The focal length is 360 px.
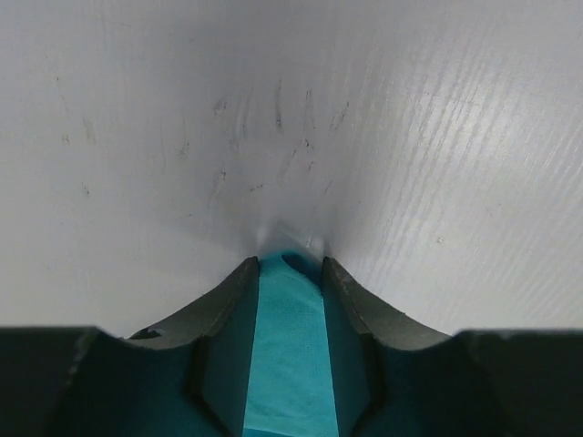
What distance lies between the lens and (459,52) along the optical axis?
102 millimetres

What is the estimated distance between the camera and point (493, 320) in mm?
154

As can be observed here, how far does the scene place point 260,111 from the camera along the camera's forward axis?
0.118m

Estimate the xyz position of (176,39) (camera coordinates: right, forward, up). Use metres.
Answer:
(-0.036, 0.109, 0.057)

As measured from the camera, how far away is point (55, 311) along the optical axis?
0.619 ft

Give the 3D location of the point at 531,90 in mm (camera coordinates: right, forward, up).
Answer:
(71, 105, 40)

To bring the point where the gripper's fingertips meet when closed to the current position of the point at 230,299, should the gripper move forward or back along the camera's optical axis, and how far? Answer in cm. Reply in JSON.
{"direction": "back", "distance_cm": 5.3}

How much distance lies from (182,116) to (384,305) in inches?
3.53

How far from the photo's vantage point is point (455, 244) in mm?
136

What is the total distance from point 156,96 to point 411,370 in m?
0.115

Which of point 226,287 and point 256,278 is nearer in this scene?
point 226,287

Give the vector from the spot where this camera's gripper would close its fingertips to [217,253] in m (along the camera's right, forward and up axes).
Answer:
(-0.031, 0.003, 0.005)

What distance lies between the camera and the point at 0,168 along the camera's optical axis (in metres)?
0.144

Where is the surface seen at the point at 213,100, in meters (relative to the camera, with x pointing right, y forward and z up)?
(-0.027, 0.118, 0.041)

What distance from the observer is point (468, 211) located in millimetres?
128

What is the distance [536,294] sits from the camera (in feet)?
0.474

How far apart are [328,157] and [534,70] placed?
0.065m

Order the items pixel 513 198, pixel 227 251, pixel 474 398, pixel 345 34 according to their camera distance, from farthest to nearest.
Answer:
pixel 227 251 → pixel 513 198 → pixel 345 34 → pixel 474 398

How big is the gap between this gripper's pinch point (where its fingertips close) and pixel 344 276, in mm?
37

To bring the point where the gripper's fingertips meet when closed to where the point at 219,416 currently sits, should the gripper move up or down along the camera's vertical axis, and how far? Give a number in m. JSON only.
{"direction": "down", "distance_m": 0.020}

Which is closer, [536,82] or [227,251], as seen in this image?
[536,82]

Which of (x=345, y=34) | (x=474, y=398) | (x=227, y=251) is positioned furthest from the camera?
(x=227, y=251)

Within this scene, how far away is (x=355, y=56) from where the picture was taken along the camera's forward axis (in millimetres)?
106

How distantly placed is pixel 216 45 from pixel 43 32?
57 millimetres

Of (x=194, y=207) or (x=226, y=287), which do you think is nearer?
(x=226, y=287)

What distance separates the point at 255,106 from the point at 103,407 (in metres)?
0.101

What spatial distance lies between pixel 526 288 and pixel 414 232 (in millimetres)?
54
